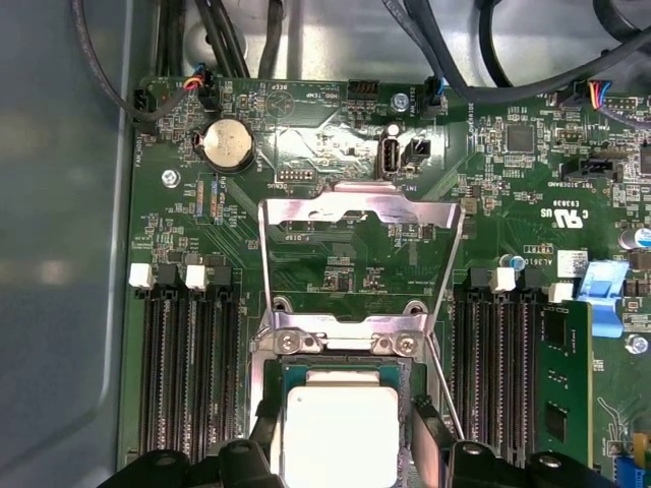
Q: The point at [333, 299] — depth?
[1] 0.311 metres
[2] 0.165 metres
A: [2] 0.165 metres
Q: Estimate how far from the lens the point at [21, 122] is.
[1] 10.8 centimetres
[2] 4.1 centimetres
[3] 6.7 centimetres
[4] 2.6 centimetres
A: [1] 10.8 centimetres
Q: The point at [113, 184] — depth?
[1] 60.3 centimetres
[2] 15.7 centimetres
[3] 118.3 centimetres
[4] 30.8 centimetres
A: [2] 15.7 centimetres
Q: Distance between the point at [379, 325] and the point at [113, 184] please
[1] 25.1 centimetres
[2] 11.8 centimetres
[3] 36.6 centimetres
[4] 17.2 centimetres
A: [2] 11.8 centimetres
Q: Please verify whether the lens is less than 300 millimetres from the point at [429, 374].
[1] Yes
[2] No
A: [1] Yes
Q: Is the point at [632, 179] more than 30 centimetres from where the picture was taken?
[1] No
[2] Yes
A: [1] No
